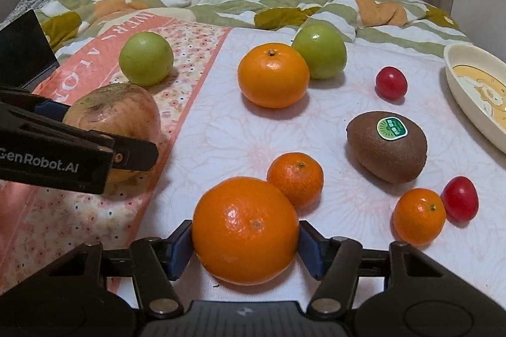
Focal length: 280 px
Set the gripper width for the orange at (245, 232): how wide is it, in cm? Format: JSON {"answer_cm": 4.9}
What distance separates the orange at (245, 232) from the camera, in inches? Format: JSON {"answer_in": 4.5}
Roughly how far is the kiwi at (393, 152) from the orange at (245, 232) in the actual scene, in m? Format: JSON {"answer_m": 0.113}
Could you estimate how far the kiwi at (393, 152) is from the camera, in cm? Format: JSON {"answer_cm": 16.2}
